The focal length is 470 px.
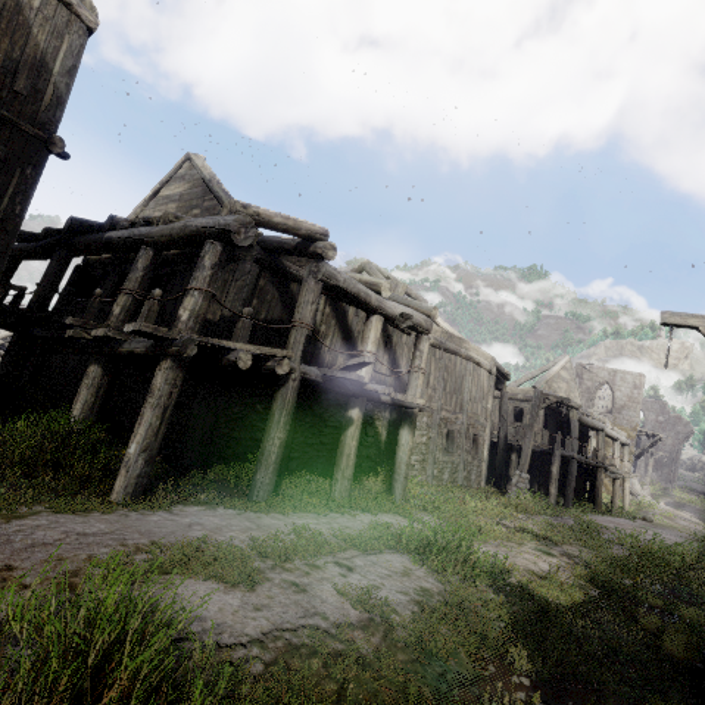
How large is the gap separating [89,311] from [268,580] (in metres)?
7.68

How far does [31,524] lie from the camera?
5293mm

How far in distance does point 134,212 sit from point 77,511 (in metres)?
13.1

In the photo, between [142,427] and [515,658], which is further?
[142,427]

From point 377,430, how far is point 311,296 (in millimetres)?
6853

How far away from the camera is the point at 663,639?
7177mm

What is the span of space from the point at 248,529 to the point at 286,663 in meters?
2.96

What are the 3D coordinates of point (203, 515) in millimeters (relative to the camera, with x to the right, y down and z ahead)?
(-2032, 2213, 6892)

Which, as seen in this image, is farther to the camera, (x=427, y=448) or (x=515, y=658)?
(x=427, y=448)

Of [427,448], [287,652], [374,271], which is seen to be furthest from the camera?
[374,271]

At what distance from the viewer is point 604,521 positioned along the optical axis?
20.3m

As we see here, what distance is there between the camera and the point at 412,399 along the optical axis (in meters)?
12.1

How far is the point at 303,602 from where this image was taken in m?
5.07

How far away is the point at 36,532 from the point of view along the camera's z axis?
17.0 ft

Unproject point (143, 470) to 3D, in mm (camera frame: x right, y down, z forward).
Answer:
(-3120, 1722, 7484)

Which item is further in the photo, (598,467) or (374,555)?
(598,467)

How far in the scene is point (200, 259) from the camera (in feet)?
26.8

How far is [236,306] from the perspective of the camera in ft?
35.9

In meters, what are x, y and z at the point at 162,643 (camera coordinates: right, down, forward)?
(-1.28, 1.96, 3.49)

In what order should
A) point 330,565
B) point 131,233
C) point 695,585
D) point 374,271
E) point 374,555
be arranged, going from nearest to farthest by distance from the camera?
point 330,565
point 374,555
point 131,233
point 695,585
point 374,271

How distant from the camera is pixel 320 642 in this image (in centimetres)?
443

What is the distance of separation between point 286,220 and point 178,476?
546 centimetres

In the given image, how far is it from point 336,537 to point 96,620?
15.1ft
